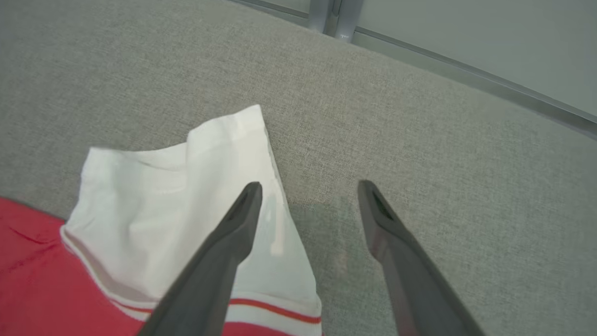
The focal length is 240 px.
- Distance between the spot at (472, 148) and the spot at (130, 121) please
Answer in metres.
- 0.246 m
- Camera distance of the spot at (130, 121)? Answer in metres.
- 0.161 m
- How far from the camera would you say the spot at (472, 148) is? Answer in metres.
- 0.178 m
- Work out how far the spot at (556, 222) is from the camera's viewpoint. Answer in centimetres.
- 16.9 cm
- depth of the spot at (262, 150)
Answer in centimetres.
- 15.9 cm
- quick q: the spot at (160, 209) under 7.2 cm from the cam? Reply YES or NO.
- NO
